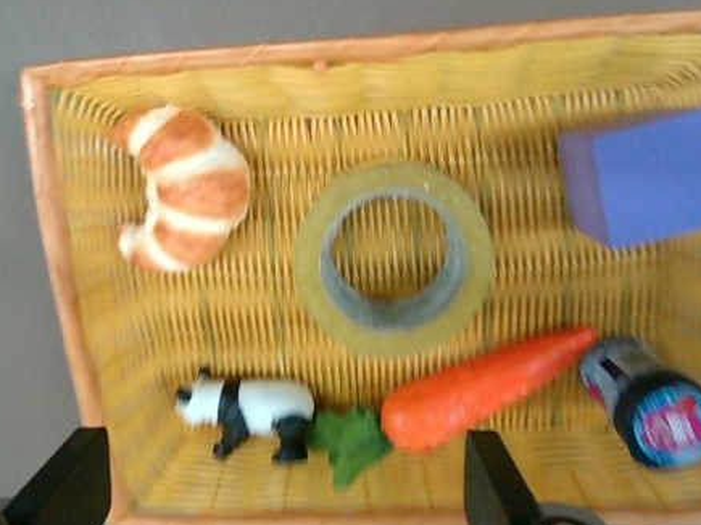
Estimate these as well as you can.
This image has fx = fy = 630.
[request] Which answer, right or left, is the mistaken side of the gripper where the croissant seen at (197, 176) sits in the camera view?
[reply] right
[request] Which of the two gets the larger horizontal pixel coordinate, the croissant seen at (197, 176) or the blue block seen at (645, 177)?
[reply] the blue block
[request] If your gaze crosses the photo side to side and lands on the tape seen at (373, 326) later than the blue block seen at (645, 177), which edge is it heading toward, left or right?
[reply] left
